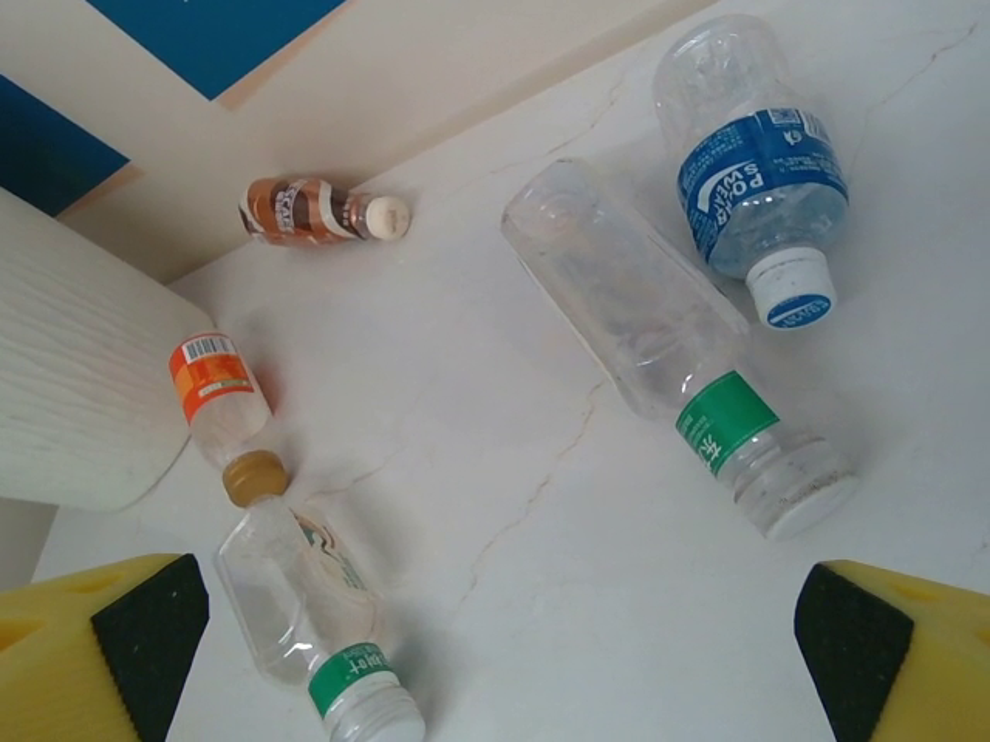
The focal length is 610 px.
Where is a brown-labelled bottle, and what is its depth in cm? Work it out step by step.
Location: (303, 212)
Edges: (325, 181), (325, 243)
Apparent span = 243 − 181 = 62 px
Real span ≈ 4.9 cm
Depth = focal length × real span ÷ apparent span = 610 × 4.9 ÷ 62 = 48.2 cm
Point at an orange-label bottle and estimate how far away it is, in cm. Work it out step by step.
Location: (208, 370)
Edges: (176, 387), (238, 356)
Apparent span = √((238 − 176)² + (387 − 356)²) = 69 px
Real span ≈ 5.0 cm
Depth = focal length × real span ÷ apparent span = 610 × 5.0 ÷ 69 = 44.2 cm
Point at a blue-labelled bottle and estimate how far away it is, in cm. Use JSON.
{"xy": [761, 186], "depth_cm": 24.6}
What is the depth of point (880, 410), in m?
0.24
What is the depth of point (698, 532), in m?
0.26
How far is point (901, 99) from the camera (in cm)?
29.2
